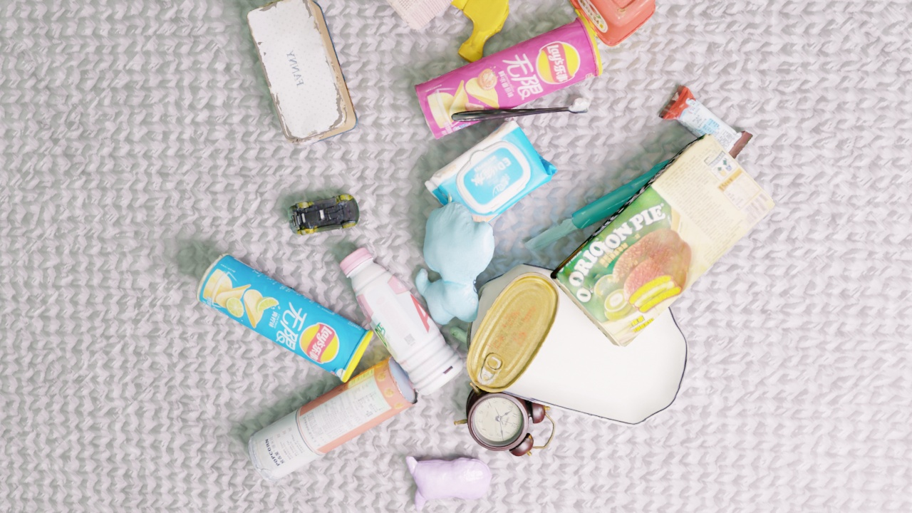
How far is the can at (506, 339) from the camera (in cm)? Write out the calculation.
Edges: (546, 275), (477, 387)
True span parallel to the image plane ≈ 15.3 cm
Span in the image = √((546 - 477)² + (387 - 275)²) = 132 px
Focal length ≈ 650 px
Depth = focal length · true span / span in the image = 650 · 15.3 / 132 = 75.3 cm
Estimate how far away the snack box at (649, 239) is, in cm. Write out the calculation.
Edges: (584, 313), (741, 166)
True span parallel to the image plane ≈ 24.8 cm
Span in the image = √((741 - 584)² + (313 - 166)²) = 215 px
Depth = focal length · true span / span in the image = 650 · 24.8 / 215 = 75.0 cm
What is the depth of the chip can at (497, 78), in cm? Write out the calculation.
Edges: (423, 111), (597, 44)
True span parallel to the image plane ≈ 21.9 cm
Span in the image = √((597 - 423)² + (111 - 44)²) = 186 px
Depth = focal length · true span / span in the image = 650 · 21.9 / 186 = 76.5 cm
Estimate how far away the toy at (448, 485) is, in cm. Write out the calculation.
Edges: (410, 473), (492, 473)
True span parallel to the image plane ≈ 10.5 cm
Span in the image = 492 - 410 = 82 px
Depth = focal length · true span / span in the image = 650 · 10.5 / 82 = 83.2 cm
